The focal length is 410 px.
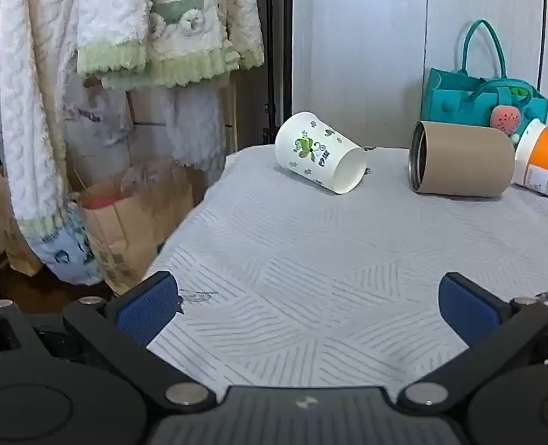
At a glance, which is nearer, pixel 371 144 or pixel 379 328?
pixel 379 328

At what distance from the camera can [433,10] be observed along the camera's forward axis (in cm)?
87.3

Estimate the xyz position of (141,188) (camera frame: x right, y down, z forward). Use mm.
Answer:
(-345, -83, 1019)

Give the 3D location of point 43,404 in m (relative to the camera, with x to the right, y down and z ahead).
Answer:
(-0.039, 0.032, 0.056)

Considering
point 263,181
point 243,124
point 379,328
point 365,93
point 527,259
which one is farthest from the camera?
point 243,124

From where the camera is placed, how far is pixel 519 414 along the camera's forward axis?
51 millimetres

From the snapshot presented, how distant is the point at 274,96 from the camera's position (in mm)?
1288

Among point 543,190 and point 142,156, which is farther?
point 142,156

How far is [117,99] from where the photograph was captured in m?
1.151

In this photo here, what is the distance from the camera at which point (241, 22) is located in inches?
34.68

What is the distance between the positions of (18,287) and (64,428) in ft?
5.092

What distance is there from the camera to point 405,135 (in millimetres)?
1036

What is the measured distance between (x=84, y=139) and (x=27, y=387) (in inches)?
54.33

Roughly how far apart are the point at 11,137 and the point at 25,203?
144mm

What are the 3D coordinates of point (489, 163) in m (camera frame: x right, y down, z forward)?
(0.217, -0.056, 0.368)

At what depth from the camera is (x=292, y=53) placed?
38.09 inches

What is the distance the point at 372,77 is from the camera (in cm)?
97.6

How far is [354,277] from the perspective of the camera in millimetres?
293

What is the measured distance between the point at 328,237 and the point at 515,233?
0.179 m

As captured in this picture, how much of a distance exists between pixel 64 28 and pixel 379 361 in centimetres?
85.7

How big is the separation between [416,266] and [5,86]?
801 millimetres

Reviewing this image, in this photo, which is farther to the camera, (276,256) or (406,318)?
(276,256)

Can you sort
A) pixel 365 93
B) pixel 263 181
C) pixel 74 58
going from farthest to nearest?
pixel 365 93
pixel 74 58
pixel 263 181
